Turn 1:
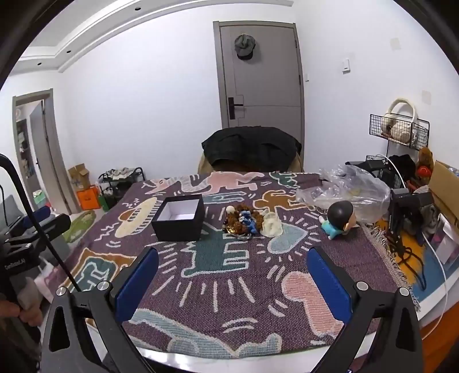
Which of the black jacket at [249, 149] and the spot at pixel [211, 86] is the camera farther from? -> the spot at pixel [211, 86]
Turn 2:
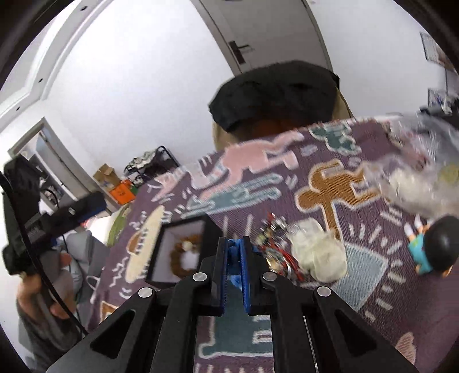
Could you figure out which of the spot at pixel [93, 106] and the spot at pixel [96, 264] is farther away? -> the spot at pixel [93, 106]
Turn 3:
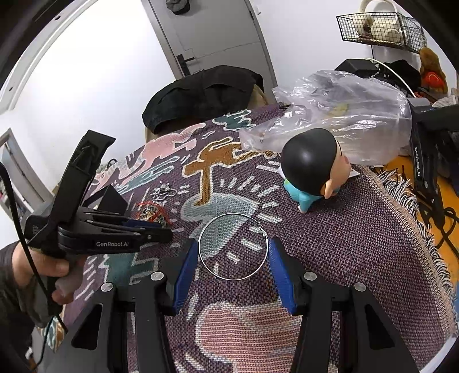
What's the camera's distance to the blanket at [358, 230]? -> 0.15 m
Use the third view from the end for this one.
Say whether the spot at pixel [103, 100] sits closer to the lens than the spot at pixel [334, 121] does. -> no
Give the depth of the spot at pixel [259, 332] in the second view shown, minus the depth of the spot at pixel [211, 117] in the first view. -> -1.53 m
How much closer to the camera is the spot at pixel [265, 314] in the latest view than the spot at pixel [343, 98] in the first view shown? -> 0.76 m
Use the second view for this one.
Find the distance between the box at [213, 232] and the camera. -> 0.28 m
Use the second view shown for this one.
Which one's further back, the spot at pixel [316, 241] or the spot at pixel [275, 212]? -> the spot at pixel [275, 212]
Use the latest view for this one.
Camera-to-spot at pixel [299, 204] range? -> 0.20 m
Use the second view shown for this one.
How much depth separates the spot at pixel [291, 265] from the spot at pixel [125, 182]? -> 1.96 m
